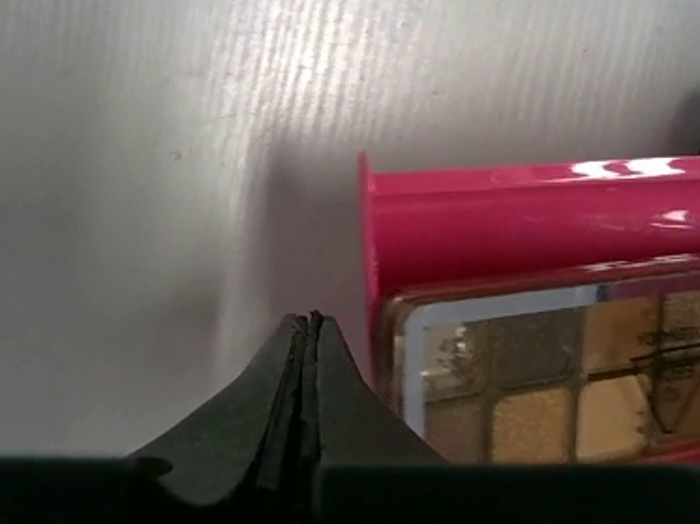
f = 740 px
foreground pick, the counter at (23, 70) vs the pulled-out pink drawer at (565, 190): the pulled-out pink drawer
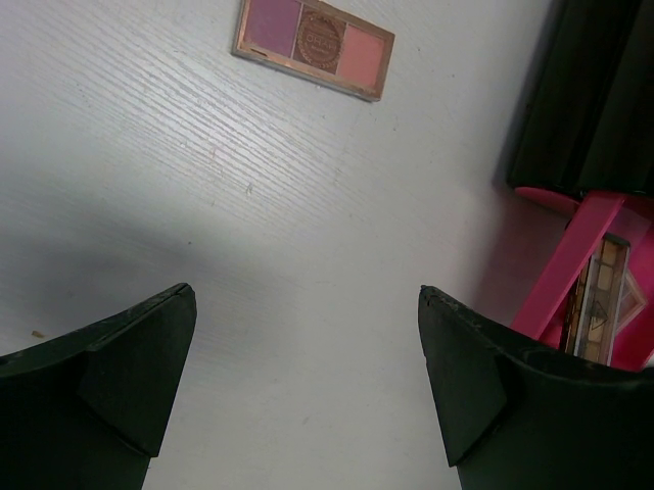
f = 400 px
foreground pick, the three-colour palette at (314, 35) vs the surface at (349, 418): the three-colour palette at (314, 35)
